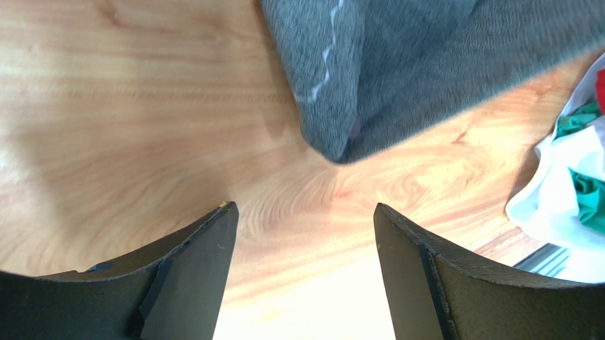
The spot at x=274, y=283 appears at a camera distance of 185mm.
From the look of it, the spot at x=59, y=124 is 106mm from the camera.
From the viewpoint of this photo, the spot at x=9, y=190 is 103mm away.
distance from the spot at x=295, y=58 to the spot at x=343, y=278 is roughly 159mm
In this image, the spot at x=343, y=278 is behind the spot at x=295, y=58 by roughly 92mm.
The distance of the spot at x=159, y=173 from the spot at x=9, y=190 is about 47mm.
Between the spot at x=274, y=283 and the spot at x=98, y=15, the distance is 154mm.
